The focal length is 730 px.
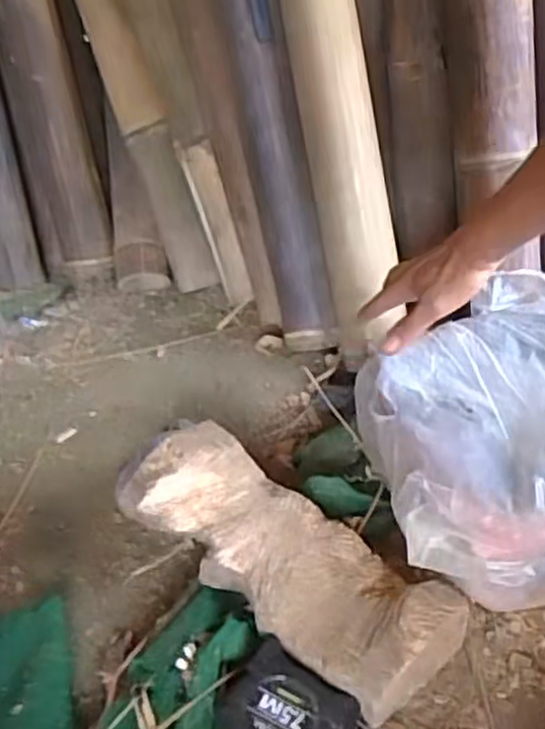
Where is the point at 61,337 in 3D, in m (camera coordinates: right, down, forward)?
(-0.294, -0.038, 1.022)

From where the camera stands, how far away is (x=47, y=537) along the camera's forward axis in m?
0.689

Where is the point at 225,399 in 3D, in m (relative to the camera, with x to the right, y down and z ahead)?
(-0.054, 0.041, 0.838)

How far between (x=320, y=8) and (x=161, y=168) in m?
0.308

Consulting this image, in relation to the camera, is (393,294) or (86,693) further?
(393,294)

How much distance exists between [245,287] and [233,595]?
19.62 inches

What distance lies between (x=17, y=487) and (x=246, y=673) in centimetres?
36.4

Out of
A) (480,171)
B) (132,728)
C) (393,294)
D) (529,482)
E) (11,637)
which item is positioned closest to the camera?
(132,728)

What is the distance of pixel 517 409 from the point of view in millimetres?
592

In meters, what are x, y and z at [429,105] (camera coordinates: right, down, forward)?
(0.167, -0.275, 0.784)

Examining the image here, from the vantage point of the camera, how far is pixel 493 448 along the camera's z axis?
55.6cm

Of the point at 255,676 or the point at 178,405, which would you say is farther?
the point at 178,405

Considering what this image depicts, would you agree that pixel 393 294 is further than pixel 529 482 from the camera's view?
Yes

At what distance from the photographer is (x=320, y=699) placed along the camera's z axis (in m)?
0.485

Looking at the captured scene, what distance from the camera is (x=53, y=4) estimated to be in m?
0.968

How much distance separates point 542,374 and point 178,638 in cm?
36.4

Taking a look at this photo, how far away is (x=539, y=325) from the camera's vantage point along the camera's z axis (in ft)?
2.150

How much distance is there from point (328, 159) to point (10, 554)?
1.732 feet

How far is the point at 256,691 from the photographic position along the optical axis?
48.6cm

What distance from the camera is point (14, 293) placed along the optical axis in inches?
43.51

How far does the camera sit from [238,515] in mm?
601

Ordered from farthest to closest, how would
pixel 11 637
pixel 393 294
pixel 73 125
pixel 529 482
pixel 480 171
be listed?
pixel 73 125 > pixel 480 171 > pixel 393 294 > pixel 11 637 > pixel 529 482

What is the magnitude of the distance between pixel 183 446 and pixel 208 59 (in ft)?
1.623
